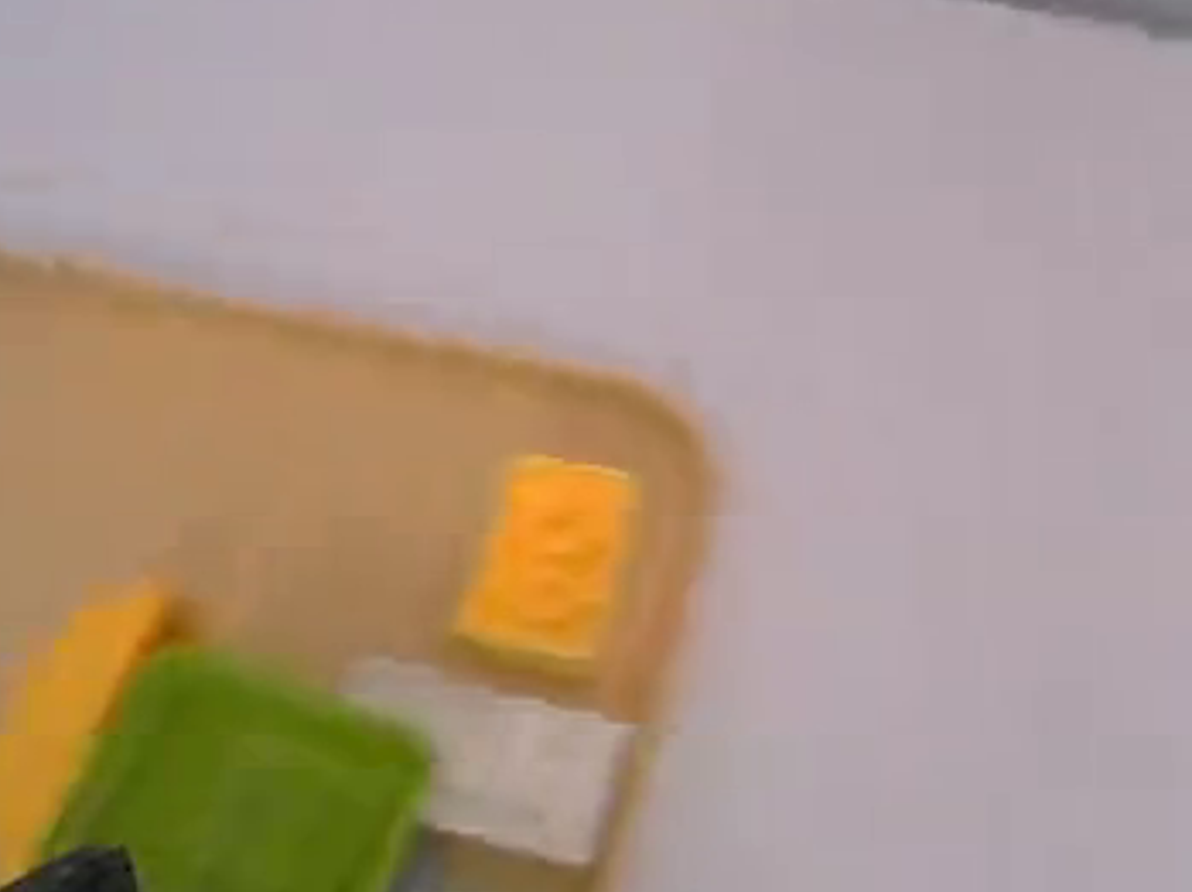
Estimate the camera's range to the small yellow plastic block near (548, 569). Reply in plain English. The distance from the camera to the small yellow plastic block near (548, 569) is 312 millimeters.
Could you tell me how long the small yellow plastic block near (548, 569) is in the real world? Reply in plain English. The overall length of the small yellow plastic block near (548, 569) works out to 50 millimeters.
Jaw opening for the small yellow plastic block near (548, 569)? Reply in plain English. To grasp the small yellow plastic block near (548, 569), the gripper must open about 32 millimeters.
